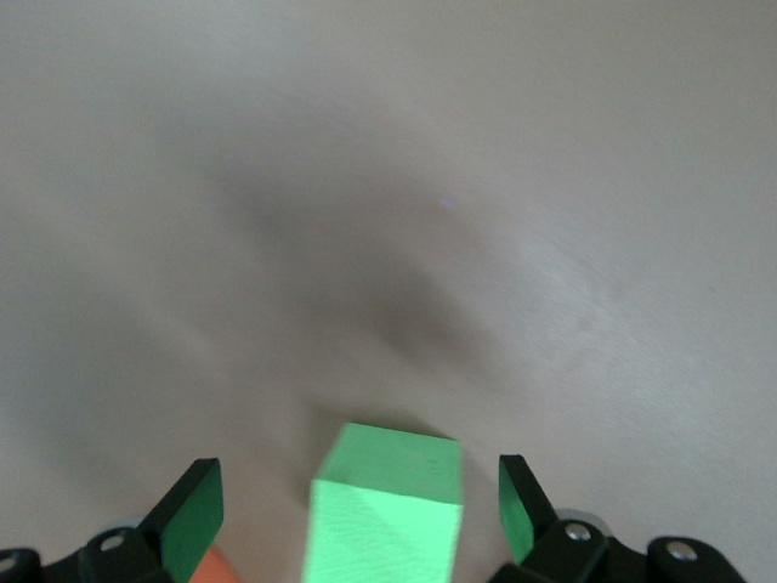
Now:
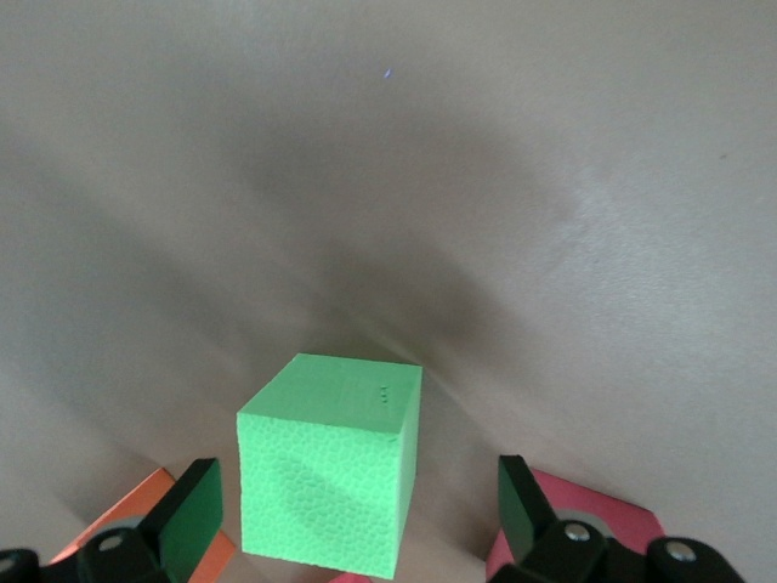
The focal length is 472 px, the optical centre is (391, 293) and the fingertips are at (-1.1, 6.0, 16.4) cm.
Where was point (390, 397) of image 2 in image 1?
[439, 470]
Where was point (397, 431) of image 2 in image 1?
[453, 502]
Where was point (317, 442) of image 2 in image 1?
[385, 509]
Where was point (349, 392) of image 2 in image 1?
[404, 464]
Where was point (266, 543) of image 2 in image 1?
out of view
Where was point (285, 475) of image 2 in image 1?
[356, 536]
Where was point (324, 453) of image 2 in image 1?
[391, 519]
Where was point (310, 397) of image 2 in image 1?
[373, 467]
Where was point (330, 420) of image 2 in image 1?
[396, 490]
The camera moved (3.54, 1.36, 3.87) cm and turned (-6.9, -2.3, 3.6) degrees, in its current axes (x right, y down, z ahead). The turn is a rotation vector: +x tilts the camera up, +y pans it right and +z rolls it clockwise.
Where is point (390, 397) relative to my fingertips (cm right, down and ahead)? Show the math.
In image 1: (439, 470)
Lens distortion: small
Without the rotation = (439, 470) rotated by (6.9, 2.3, -3.6) degrees = (465, 405)
Parallax in x = 465 - 390 = 75 px
Pixels from centre = 465 - 391 = 74 px
Depth = (focal length * move right - pixels from centre * move ahead) / parallax = (472 * 3.54 - 74 * 3.87) / 75 = (1670.88 - 286.38) / 75 = 1384.5 / 75 = 18.5 cm
Right of the camera = (x - centre x) * depth / focal length = (390 - 391) * 18.5 / 472 = 0.0 cm
Down from the camera = (y - centre y) * depth / focal length = (397 - 293) * 18.5 / 472 = 4.1 cm
Offset = (right, down, depth) - fingertips = (0.0, 4.1, 18.5) - (-1.1, 6.0, 16.4) = (1.1, -1.9, 2.1) cm
Between the fingers? no
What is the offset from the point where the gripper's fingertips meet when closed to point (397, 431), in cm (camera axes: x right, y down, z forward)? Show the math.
In image 1: (453, 502)
Lens distortion: small
Without the rotation = (453, 502) rotated by (6.9, 2.3, -3.6) degrees = (480, 434)
Parallax in x = 480 - 397 = 83 px
Pixels from centre = 480 - 391 = 89 px
Depth = (focal length * move right - pixels from centre * move ahead) / parallax = (472 * 3.54 - 89 * 3.87) / 83 = (1670.88 - 344.43) / 83 = 1326.45 / 83 = 16.0 cm
Right of the camera = (x - centre x) * depth / focal length = (397 - 391) * 16.0 / 472 = 0.2 cm
Down from the camera = (y - centre y) * depth / focal length = (431 - 293) * 16.0 / 472 = 4.7 cm
Offset = (right, down, depth) - fingertips = (0.2, 4.7, 16.0) - (-1.1, 6.0, 16.4) = (1.3, -1.3, -0.4) cm
Between the fingers? maybe
